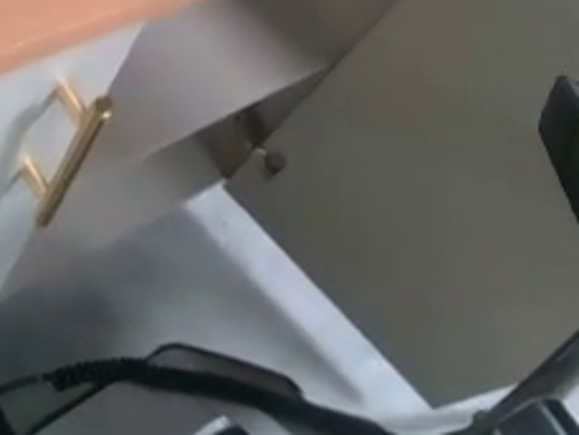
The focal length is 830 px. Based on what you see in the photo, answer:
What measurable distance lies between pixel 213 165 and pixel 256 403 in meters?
0.295

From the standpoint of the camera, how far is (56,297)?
1.003 metres

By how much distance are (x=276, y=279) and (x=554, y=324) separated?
0.440 metres

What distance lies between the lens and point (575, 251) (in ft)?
2.618

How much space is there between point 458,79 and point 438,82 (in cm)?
2.1

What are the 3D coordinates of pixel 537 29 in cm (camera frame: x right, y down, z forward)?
(19.6, -15.3, 67.9)

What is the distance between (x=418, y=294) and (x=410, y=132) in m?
0.223

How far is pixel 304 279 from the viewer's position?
1242 mm

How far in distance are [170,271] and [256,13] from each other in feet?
1.444

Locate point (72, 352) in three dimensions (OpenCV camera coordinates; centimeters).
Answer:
(-26.9, 16.5, 100.4)

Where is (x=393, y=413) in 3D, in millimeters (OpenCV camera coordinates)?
(152, 295, 1312)

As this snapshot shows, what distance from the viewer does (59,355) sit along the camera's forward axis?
0.994 metres

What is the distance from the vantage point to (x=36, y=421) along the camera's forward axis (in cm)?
83.9

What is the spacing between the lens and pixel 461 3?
0.704 meters

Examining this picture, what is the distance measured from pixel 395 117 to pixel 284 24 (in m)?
0.142

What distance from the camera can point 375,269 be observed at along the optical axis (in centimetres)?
97.6

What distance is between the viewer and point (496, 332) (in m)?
0.928

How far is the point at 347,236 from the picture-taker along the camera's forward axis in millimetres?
969
